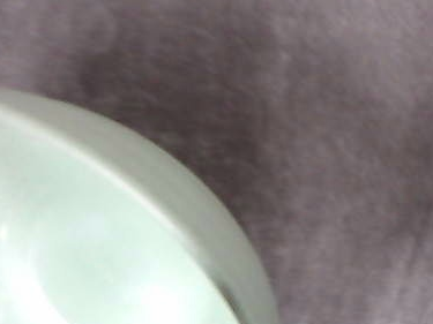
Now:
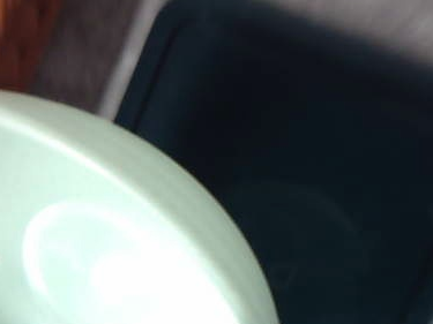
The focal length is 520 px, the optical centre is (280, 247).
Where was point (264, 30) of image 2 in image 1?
out of view
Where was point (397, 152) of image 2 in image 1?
out of view
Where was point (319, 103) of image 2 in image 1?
out of view
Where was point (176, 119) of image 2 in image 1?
out of view
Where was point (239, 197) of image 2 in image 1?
out of view
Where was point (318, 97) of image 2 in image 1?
out of view
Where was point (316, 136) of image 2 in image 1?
out of view
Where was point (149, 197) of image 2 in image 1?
moved
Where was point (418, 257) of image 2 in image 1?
out of view
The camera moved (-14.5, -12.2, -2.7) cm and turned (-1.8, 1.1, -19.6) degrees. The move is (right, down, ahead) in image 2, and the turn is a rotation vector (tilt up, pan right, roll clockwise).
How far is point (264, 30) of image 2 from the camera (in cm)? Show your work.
Match in image 1: out of view, so can't triangulate
Depth ~ 21.1 cm
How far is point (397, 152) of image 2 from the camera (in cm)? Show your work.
Match in image 1: out of view, so can't triangulate
Depth ~ 20.3 cm
